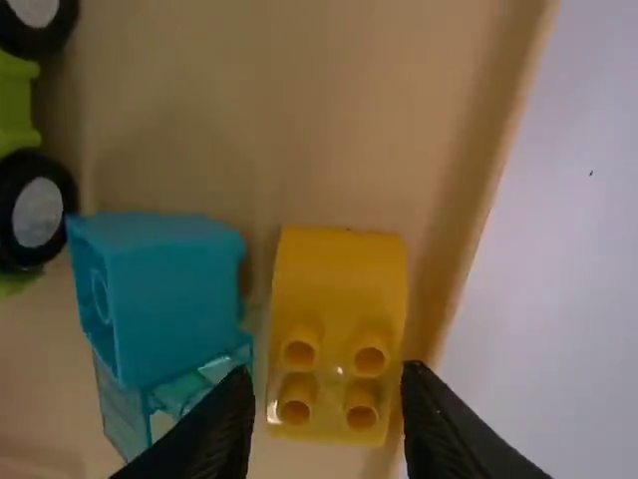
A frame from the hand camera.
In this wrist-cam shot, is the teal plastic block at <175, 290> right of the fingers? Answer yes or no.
no

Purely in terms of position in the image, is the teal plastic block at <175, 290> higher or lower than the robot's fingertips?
higher

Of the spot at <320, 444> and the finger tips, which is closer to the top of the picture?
the finger tips

